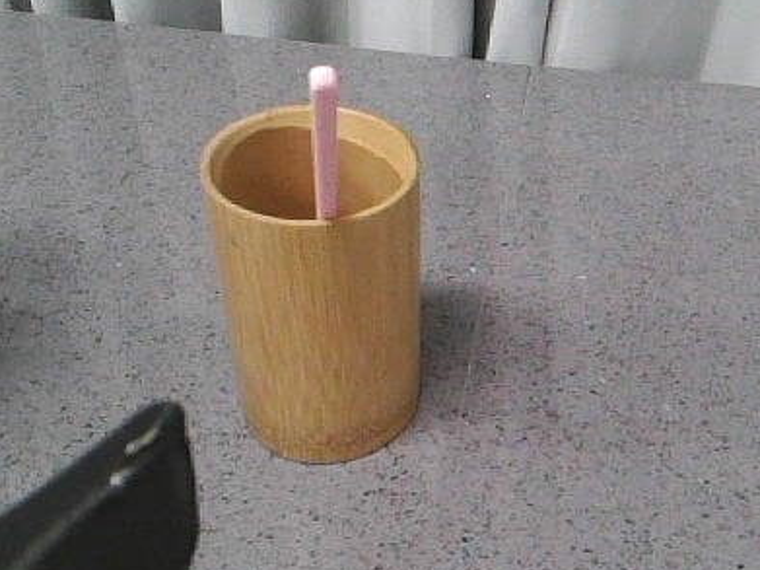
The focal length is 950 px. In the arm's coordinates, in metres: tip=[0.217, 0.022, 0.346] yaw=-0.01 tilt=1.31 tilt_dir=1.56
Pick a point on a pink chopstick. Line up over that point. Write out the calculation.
Pink chopstick: at (325, 88)
Going straight down, the gripper lands: below the image
Gap right in the image ≈ -0.046 m
Gap up in the image ≈ 0.148 m
Image right, in the arm's axes = (cos(yaw), sin(yaw)) = (cos(-0.01), sin(-0.01)) = (1.000, -0.010)
Image up, in the arm's axes = (-sin(yaw), cos(yaw)) = (0.010, 1.000)
Move = gap right × image right + gap up × image up = -0.046 × (1.000, -0.010) + 0.148 × (0.010, 1.000) = (-0.045, 0.148) m
New position = tip + move = (0.217, 0.022) + (-0.045, 0.148) = (0.172, 0.170) m
Length of the move = √((-0.045)² + 0.148²) = 0.155 m
Lined up already (within 0.02 m)? 0.155 ≥ 0.02, so no
